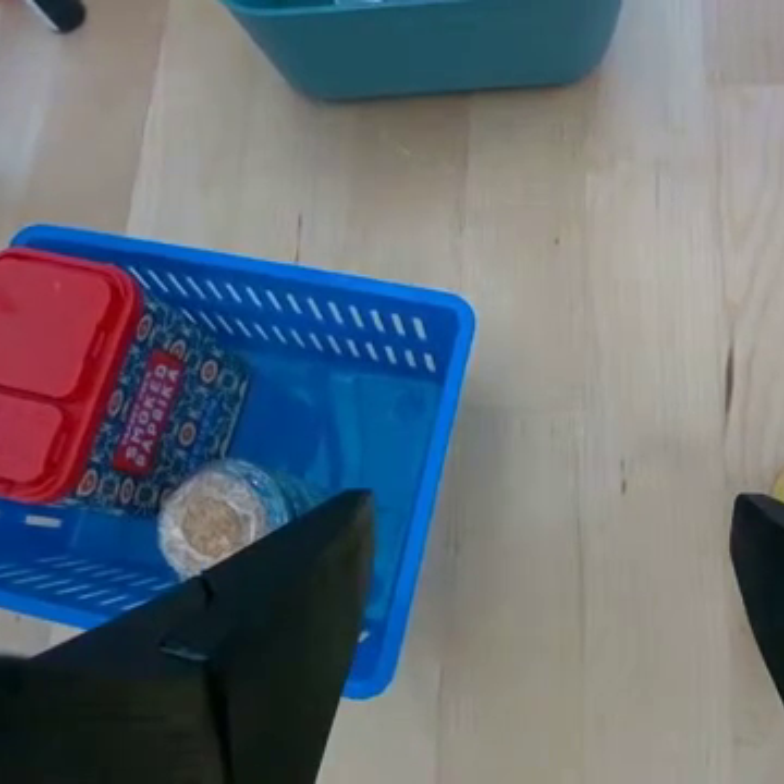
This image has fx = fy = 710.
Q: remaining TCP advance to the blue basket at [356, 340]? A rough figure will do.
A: approx. 0.14 meters
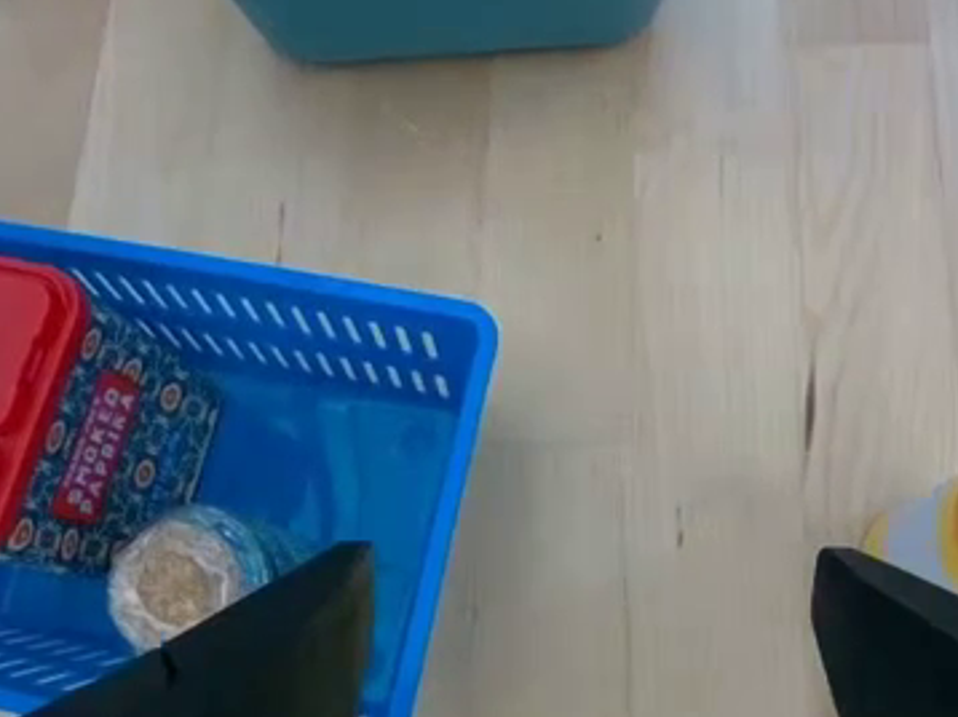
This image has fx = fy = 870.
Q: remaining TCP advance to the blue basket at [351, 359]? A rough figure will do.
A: approx. 0.14 meters
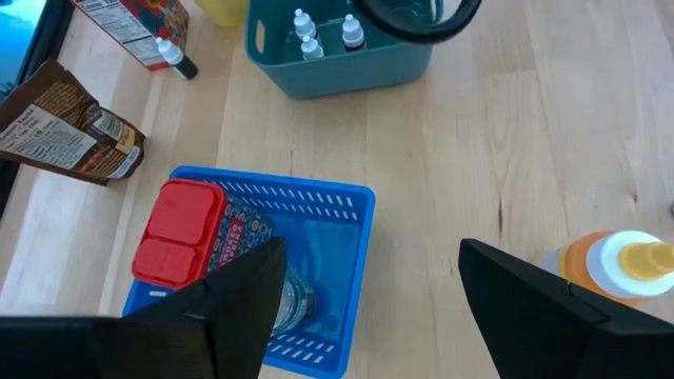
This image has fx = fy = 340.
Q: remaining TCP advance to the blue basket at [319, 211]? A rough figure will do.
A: approx. 0.14 meters
